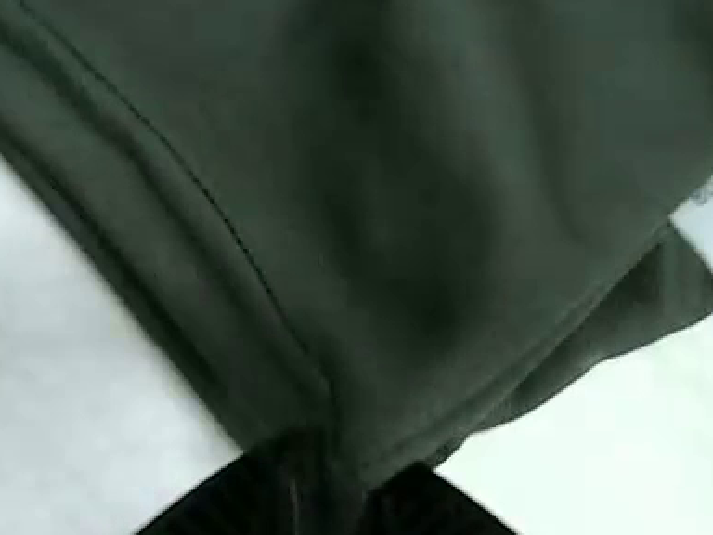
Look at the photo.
The distance between the lens and the point at column 290, row 25 is 5.9 inches.
Relative to the camera, the point at column 286, row 75 sits at a depth of 6.0 inches.
The camera sees the point at column 615, row 104 at a depth of 5.9 inches.
The camera is separated from the point at column 372, row 49 by 5.9 inches.
Seen from the camera, the point at column 285, row 132 lies at a depth of 6.1 inches.
From the lens, the point at column 210, row 379 is about 6.6 inches away.
The point at column 127, row 82 sits 6.0 inches from the camera.
